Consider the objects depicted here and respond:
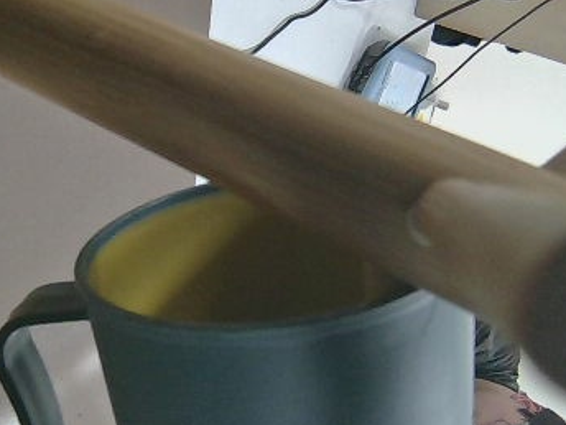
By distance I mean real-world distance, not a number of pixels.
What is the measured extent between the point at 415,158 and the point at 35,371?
0.347 ft

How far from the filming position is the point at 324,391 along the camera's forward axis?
127 millimetres

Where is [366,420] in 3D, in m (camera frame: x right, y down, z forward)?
(0.014, 0.035, 0.131)

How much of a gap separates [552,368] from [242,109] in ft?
0.219

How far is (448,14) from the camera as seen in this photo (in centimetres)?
104.9

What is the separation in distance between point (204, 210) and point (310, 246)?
23mm

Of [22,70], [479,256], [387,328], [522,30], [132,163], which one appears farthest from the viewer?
[522,30]

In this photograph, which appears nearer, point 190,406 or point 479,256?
point 479,256

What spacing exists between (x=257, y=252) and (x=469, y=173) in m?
0.057

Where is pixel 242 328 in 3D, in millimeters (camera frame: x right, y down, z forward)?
(-6, 19, 123)

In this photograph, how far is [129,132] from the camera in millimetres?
145

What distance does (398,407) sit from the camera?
0.133 meters

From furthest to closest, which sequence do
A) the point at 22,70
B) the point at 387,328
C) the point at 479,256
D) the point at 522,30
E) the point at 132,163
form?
the point at 522,30 > the point at 132,163 > the point at 22,70 > the point at 387,328 > the point at 479,256

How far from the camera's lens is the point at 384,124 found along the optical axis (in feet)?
0.407

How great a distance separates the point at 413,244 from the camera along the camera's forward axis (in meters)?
0.119

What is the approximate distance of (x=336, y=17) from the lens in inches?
33.73

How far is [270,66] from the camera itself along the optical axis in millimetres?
136

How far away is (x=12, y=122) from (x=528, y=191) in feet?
0.987

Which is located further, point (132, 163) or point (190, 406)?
point (132, 163)

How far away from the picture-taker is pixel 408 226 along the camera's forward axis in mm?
118

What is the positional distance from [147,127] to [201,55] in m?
0.017

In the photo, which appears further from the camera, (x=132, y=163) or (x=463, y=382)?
(x=132, y=163)

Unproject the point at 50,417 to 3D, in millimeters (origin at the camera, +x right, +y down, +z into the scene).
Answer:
(-56, 50, 179)
